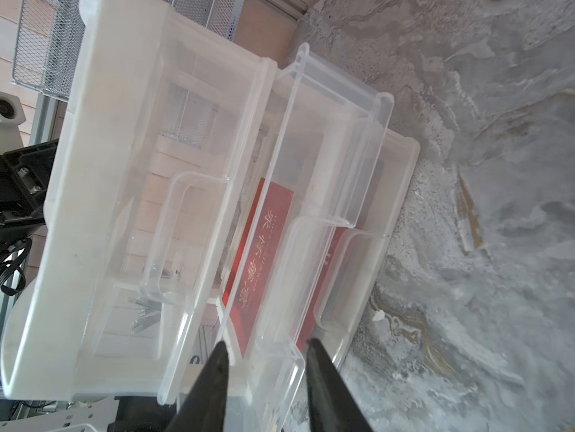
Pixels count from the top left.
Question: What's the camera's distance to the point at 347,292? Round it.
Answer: 25 cm

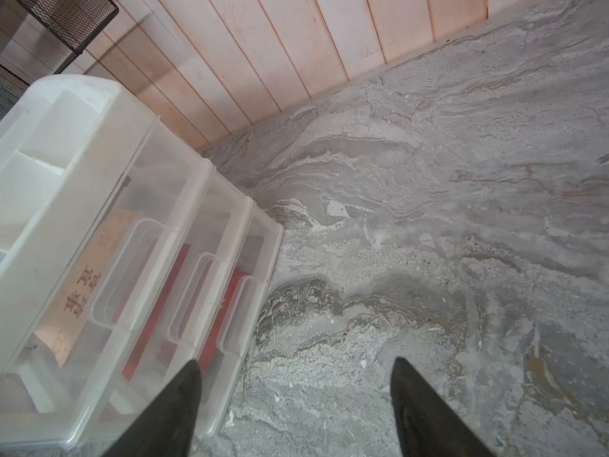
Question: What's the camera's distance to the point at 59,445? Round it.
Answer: 19 cm

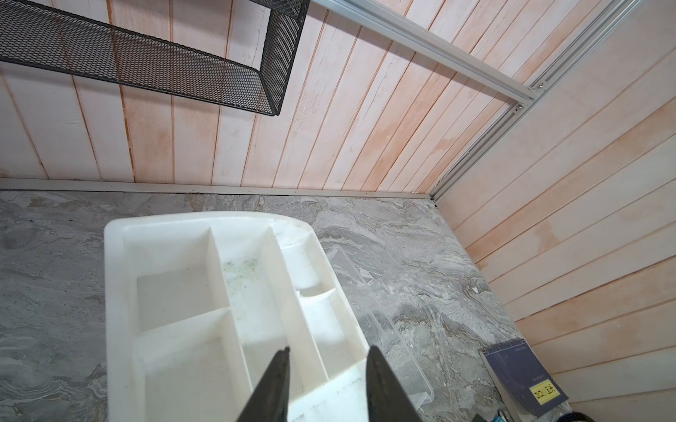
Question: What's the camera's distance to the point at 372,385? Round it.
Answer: 8 cm

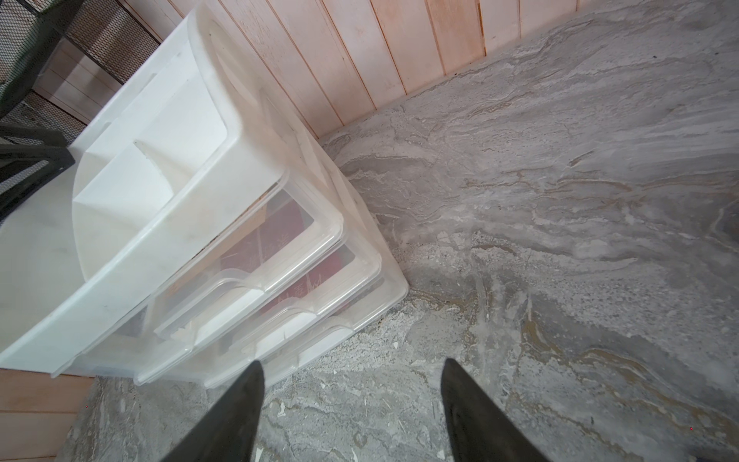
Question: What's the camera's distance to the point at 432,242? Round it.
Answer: 30 cm

